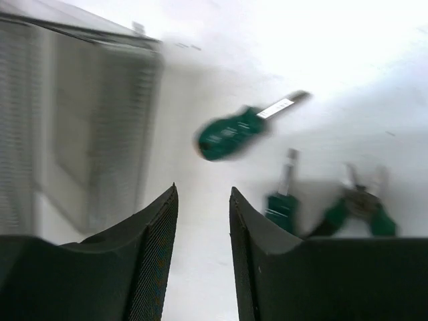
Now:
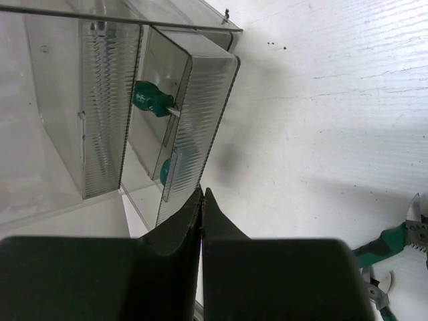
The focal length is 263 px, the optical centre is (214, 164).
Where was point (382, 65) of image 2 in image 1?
[291, 49]
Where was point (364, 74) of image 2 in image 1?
[277, 60]
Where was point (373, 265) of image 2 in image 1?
hidden
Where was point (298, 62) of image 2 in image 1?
[214, 60]
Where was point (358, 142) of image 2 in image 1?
[285, 127]
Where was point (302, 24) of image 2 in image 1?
[211, 23]
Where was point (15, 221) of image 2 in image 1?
out of view
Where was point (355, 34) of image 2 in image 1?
[261, 24]
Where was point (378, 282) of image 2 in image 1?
hidden
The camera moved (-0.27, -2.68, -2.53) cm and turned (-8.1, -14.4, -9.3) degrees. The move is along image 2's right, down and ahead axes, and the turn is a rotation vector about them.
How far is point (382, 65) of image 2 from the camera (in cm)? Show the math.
Same point in image 1: (291, 49)
Lens distortion: small
Corrected for the turn = (291, 49) rotated by (8.1, 14.4, 9.3) degrees = (406, 6)
Parallax in y = 6 − 65 = -59 px
Pixels from centre = 6 − 164 = -158 px
Depth = (focal length × move down − pixels from centre × move ahead) / parallax = (263 × (-2.68) − (-158) × (-2.53)) / (-59) = (-704.84 − 399.74) / (-59) = -1104.58 / (-59) = 18.7 cm
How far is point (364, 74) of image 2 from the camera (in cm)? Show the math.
Same point in image 1: (277, 60)
Lens distortion: small
Corrected for the turn = (277, 60) rotated by (8.1, 14.4, 9.3) degrees = (384, 19)
Parallax in y = 19 − 74 = -55 px
Pixels from centre = 19 − 164 = -145 px
Depth = (focal length × move down − pixels from centre × move ahead) / parallax = (263 × (-2.68) − (-145) × (-2.53)) / (-55) = (-704.84 − 366.85) / (-55) = -1071.69 / (-55) = 19.5 cm
